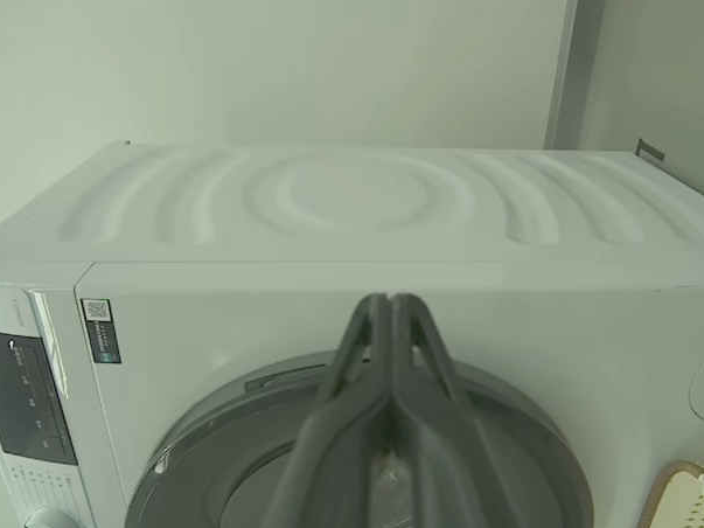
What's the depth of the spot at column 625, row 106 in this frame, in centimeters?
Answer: Roughly 89.4cm from the viewpoint.
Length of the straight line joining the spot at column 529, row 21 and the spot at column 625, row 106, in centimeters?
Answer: About 23.9cm.
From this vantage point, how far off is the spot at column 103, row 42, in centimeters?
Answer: 99.6cm.
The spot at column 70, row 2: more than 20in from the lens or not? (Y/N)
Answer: Y
